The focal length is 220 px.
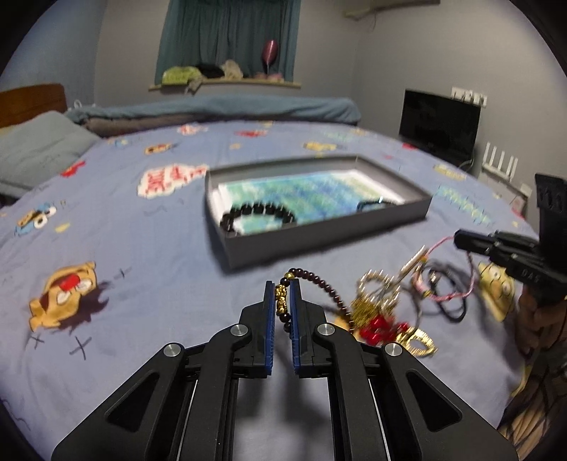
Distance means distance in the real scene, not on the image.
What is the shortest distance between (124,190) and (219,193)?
0.188m

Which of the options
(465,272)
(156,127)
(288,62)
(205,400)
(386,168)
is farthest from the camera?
(288,62)

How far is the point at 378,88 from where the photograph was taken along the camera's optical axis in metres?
1.783

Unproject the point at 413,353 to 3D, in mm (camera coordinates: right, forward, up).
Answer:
(100, 129, -92)

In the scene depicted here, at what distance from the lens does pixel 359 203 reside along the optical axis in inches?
11.99

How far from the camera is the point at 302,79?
2020 millimetres

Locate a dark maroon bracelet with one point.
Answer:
(319,283)

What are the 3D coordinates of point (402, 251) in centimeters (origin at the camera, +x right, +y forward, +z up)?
(13.2, 21.8, -1.9)

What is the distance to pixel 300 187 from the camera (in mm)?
347

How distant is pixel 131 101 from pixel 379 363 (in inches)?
100.77

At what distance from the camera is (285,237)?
0.194m

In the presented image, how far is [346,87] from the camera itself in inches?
85.56

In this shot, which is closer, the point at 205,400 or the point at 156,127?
the point at 205,400

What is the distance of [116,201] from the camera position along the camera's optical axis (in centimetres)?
27.6

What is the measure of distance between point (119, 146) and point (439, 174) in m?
1.089

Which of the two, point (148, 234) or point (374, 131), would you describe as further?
point (374, 131)

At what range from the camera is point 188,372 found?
0.205 feet

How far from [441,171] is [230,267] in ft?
2.382
